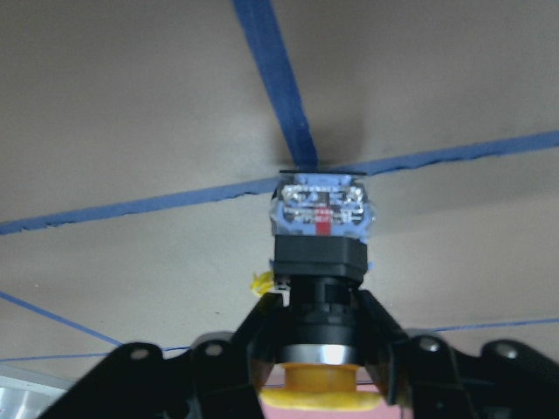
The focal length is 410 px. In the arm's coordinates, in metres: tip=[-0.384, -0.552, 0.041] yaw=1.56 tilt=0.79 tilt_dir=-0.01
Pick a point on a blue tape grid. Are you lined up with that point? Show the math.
Blue tape grid: at (257, 17)
Going straight down, the gripper lands at: (311, 196)
Error right in the picture ~ -0.017 m
Error up in the picture ~ 0.088 m
Picture right, in the arm's axes = (cos(yaw), sin(yaw)) = (cos(1.56), sin(1.56)) = (0.011, 1.000)
Picture up, in the arm's axes = (-sin(yaw), cos(yaw)) = (-1.000, 0.011)
Move = error right * picture right + error up * picture up = -0.017 * (0.011, 1.000) + 0.088 * (-1.000, 0.011) = (-0.088, -0.016) m
Target = tip + move = (-0.384, -0.552) + (-0.088, -0.016) = (-0.472, -0.568) m
Length of the move = sqrt((-0.088)**2 + (-0.016)**2) = 0.089 m
Lined up (within 0.02 m)? 0.089 >= 0.02, so no
